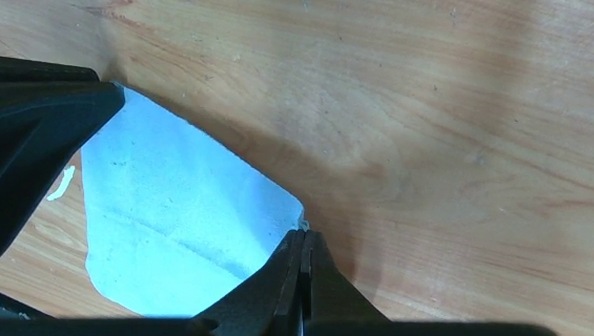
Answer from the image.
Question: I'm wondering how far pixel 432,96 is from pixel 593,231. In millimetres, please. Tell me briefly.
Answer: approx 68 mm

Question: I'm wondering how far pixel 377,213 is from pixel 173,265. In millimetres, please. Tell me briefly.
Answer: approx 97 mm

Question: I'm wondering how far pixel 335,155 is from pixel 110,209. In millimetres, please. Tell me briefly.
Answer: approx 115 mm

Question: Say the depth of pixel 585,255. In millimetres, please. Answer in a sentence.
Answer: Pixel 585,255 sits about 142 mm away.

